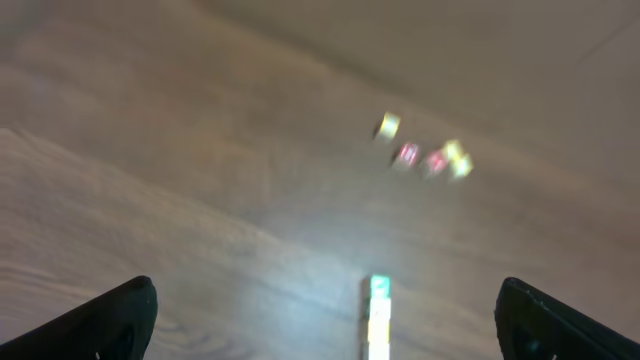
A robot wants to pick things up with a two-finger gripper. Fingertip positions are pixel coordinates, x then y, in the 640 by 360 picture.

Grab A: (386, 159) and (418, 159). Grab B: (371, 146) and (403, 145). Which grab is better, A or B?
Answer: A

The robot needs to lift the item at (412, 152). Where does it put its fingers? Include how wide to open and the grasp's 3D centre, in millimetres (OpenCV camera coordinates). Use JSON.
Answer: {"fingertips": [[393, 148], [414, 168]], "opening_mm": 52, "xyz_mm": [152, -41, 596]}

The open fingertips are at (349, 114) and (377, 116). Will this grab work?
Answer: No

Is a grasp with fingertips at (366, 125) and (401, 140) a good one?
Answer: Yes

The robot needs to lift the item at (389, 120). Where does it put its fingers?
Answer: [[373, 125], [396, 136]]

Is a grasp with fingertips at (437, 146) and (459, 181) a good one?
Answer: Yes

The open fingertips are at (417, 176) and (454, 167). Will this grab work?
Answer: No

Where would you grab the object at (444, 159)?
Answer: [[429, 152], [456, 183]]

